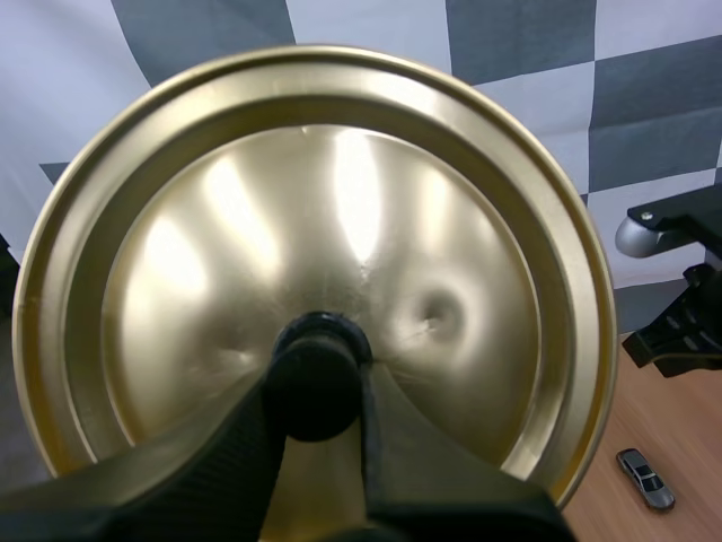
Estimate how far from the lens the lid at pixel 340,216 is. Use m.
roughly 0.144 metres

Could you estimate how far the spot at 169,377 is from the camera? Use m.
roughly 0.148 metres

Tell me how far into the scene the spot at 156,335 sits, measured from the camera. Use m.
roughly 0.147 metres

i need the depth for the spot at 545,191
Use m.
roughly 0.137 metres

